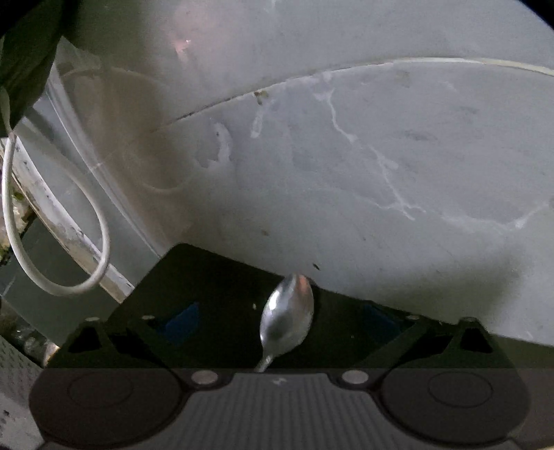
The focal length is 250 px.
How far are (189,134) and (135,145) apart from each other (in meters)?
0.102

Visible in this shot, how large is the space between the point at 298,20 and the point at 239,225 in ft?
0.491

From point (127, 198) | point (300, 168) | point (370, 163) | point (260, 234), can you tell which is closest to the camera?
point (370, 163)

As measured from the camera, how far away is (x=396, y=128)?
80mm

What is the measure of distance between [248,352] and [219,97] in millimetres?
159

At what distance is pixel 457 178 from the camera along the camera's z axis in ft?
0.253

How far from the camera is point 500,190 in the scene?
2.67 inches

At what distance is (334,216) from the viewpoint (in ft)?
0.434

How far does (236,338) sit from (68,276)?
46.1 centimetres

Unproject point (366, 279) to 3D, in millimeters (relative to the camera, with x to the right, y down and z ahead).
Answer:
(50, 25, 151)

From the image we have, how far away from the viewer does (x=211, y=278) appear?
0.239 m

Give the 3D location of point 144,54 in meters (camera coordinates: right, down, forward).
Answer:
(-0.089, -0.117, 0.114)

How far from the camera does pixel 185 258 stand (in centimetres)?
28.0

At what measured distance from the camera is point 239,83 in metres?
0.103

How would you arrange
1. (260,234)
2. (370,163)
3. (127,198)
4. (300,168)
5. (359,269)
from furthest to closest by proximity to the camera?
(127,198) > (260,234) > (359,269) > (300,168) > (370,163)

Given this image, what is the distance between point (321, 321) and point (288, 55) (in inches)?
5.82

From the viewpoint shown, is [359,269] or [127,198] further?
[127,198]

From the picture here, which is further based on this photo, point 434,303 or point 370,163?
point 434,303

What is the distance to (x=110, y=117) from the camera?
0.653 feet

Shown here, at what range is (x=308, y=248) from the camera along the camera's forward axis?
6.48 inches

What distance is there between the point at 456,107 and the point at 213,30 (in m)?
0.104

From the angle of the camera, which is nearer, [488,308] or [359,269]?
[488,308]

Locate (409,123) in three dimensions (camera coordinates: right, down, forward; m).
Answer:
(0.043, -0.040, 0.076)
